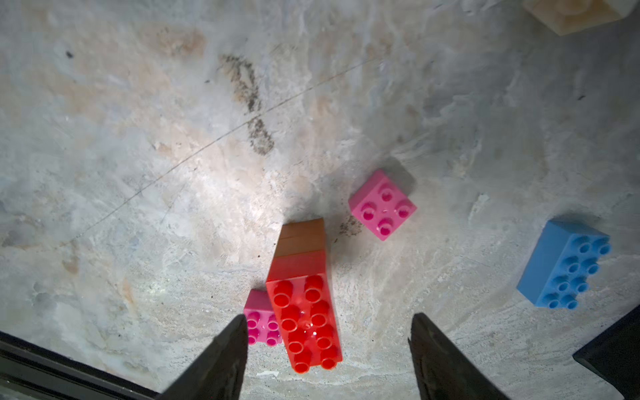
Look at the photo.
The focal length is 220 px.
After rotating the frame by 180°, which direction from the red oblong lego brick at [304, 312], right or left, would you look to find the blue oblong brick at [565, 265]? Left
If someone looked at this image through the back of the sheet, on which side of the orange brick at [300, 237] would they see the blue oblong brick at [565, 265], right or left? Left
